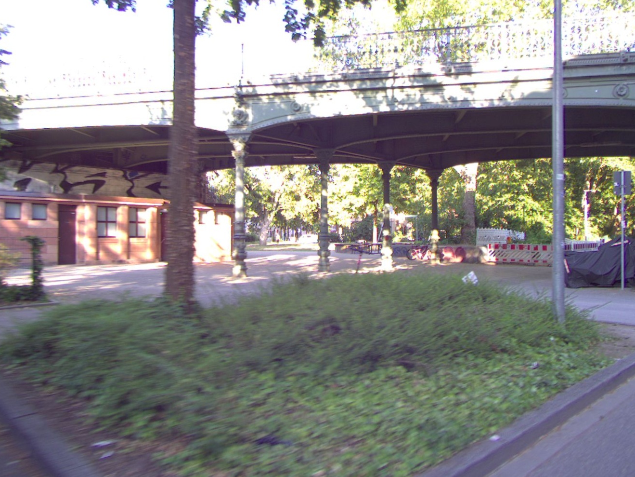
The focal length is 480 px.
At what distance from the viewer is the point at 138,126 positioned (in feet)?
65.1

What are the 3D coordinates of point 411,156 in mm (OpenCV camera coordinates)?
(4840, -4080, 25216)

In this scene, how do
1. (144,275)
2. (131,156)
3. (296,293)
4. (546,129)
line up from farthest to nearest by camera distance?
(131,156) > (546,129) > (144,275) > (296,293)

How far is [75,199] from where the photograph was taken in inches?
735

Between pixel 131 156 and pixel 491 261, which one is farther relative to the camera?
pixel 491 261

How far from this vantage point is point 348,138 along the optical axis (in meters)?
18.8

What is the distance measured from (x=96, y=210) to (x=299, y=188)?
141ft

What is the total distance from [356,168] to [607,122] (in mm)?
33107

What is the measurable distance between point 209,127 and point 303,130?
4.36 meters

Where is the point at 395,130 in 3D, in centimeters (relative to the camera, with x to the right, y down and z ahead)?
(298, -399, 1859)

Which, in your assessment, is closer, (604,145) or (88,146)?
(88,146)

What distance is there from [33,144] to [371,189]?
3491 cm

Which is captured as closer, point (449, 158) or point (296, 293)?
point (296, 293)

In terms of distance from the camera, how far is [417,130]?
60.4 ft

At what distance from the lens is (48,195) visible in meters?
17.8

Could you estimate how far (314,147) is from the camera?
18.8m

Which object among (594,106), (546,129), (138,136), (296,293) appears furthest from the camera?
(546,129)

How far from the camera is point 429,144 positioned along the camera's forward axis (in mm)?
21790

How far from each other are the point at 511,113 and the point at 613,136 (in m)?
5.86

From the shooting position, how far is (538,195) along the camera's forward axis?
129ft

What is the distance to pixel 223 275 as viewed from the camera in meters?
15.8

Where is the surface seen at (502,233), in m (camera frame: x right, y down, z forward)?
(10.95, -0.32, 29.44)

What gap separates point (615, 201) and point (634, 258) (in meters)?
38.8
